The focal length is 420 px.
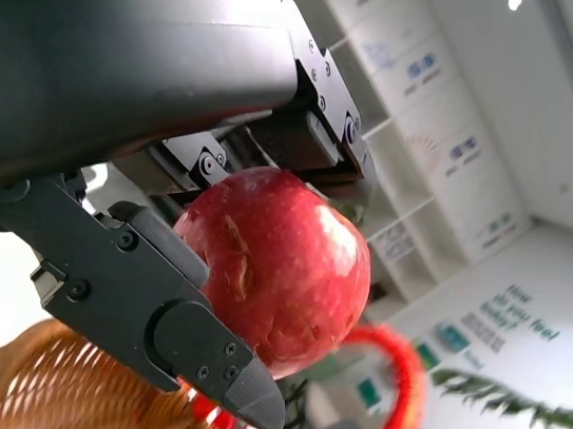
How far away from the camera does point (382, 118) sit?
3365 mm

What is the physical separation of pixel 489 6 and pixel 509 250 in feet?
6.54

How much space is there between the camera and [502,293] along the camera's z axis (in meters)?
3.24

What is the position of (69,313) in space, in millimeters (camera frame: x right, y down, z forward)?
(-43, 20, 82)

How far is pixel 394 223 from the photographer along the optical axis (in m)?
3.60

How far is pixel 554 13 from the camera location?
2.24 meters

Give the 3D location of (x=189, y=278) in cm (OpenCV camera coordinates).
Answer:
(-2.3, 1.5, 10.0)

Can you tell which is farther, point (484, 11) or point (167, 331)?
point (484, 11)

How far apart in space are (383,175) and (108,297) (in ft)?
12.01

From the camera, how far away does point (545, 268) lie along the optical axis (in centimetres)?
319.3

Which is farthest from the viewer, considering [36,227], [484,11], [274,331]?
[484,11]

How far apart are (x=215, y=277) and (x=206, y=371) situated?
31mm

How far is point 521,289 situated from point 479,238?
1.945 feet

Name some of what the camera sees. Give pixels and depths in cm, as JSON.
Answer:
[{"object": "apple", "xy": [279, 268], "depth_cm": 12.6}]

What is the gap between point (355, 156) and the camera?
0.14 metres

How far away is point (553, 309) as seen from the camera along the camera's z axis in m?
2.88

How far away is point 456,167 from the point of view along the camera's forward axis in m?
3.44

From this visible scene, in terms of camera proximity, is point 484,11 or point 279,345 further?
point 484,11
